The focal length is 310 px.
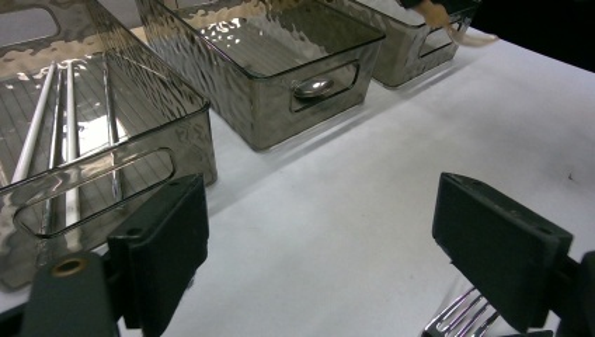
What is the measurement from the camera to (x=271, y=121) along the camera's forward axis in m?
0.256

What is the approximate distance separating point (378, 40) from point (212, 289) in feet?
0.823

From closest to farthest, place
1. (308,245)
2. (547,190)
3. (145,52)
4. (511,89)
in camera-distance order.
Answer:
(308,245)
(145,52)
(547,190)
(511,89)

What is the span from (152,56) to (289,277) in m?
0.200

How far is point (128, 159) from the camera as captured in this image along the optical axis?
0.176 meters

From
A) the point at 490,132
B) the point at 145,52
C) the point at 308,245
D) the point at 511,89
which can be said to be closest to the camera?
the point at 308,245

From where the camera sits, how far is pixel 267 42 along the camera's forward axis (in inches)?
16.44

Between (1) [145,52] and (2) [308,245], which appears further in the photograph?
(1) [145,52]

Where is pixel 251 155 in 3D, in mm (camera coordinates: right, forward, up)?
(-41, 275, 13)

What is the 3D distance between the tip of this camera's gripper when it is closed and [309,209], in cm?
12.9

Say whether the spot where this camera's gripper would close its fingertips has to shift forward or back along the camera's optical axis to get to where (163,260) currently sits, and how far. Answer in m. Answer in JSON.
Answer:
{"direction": "back", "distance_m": 0.046}

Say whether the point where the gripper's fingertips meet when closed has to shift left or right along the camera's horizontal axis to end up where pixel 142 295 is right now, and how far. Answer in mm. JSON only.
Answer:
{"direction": "left", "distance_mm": 42}

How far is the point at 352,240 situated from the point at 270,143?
0.113 m

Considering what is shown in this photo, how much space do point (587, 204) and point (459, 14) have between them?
244mm

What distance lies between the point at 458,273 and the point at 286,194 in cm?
13.7

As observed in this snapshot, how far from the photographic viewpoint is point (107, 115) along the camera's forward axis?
0.290 metres

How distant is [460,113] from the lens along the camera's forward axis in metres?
0.347

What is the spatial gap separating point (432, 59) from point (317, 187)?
0.256 metres

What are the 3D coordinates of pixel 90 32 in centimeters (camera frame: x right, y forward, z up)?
(-23.6, 34.4, 15.5)

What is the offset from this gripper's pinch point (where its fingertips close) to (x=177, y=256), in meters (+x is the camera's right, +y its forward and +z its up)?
(-0.039, -0.038, -0.014)

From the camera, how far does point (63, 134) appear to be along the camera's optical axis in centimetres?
26.8

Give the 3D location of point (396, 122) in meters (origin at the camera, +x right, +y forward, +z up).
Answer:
(0.105, 0.325, 0.049)

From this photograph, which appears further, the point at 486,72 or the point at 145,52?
the point at 486,72

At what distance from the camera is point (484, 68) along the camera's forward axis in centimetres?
42.7

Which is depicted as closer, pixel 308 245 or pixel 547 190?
pixel 308 245

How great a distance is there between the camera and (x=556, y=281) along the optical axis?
0.062m

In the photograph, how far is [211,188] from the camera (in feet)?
0.809
